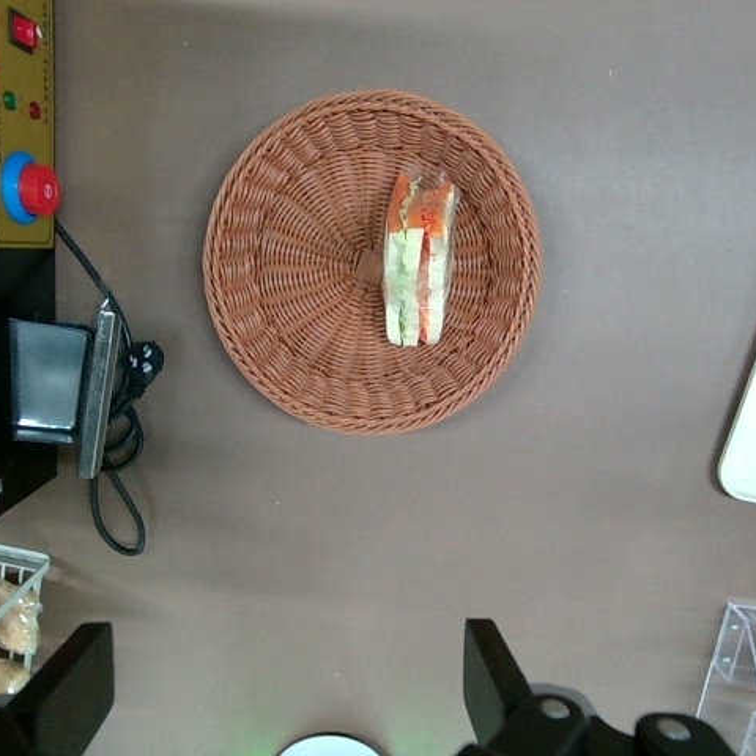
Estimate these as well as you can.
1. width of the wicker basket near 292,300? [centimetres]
28.8 centimetres
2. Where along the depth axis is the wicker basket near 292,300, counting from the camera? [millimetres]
570 millimetres
